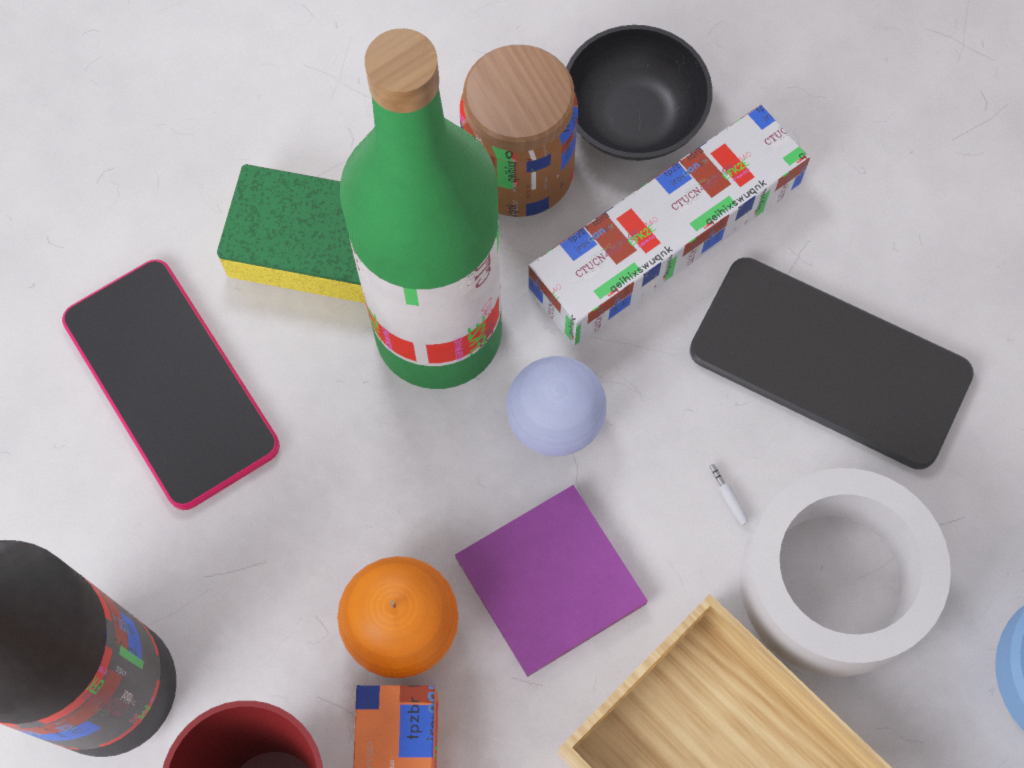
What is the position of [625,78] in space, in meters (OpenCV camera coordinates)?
(0.071, -0.192, 0.957)

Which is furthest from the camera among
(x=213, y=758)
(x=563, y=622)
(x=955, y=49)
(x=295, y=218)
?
(x=955, y=49)

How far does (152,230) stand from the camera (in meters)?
0.928

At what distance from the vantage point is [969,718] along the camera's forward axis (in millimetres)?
828

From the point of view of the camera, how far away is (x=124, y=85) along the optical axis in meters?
0.962

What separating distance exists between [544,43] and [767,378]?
10.38 inches

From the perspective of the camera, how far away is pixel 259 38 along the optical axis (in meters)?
0.972

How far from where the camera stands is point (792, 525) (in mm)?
854

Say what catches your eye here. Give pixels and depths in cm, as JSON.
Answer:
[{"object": "bottle", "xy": [423, 223], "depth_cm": 70.1}, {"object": "box", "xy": [667, 224], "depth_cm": 88.4}]

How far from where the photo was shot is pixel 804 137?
3.106 feet

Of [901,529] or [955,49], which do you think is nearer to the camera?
[901,529]

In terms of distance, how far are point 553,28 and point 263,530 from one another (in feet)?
1.214

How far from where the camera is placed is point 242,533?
0.865 metres

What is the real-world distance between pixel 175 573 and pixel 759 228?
1.319 feet

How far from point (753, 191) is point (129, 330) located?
1.235 feet

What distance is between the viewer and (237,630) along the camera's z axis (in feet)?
2.777

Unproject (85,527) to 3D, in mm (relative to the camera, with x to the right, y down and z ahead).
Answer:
(-243, 82, 866)

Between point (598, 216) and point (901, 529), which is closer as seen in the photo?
point (901, 529)
